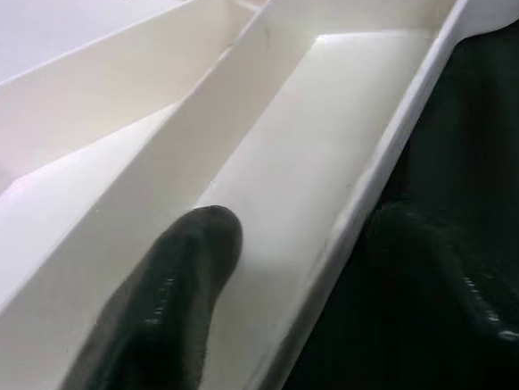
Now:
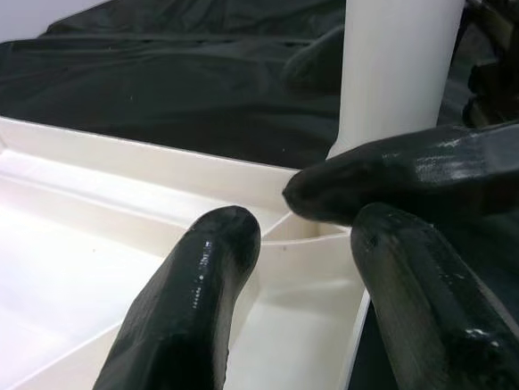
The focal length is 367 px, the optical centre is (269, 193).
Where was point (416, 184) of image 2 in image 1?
moved
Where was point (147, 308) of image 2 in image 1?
on the gripper
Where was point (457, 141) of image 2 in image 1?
moved
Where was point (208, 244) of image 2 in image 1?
on the gripper
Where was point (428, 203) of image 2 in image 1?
moved
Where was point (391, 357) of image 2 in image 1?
on the gripper
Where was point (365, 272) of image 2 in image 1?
on the gripper
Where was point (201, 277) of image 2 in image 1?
on the gripper
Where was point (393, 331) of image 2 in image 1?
on the gripper
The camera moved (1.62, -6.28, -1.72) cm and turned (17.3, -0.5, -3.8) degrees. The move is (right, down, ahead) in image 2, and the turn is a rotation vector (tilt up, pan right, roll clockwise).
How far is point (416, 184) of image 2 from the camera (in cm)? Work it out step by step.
Match in image 1: it moved, so can't triangulate
Estimated depth ~ 8.9 cm
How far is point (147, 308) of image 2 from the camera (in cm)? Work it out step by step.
Match in image 1: it moves with the camera, so can't triangulate
Estimated depth ~ 6.2 cm
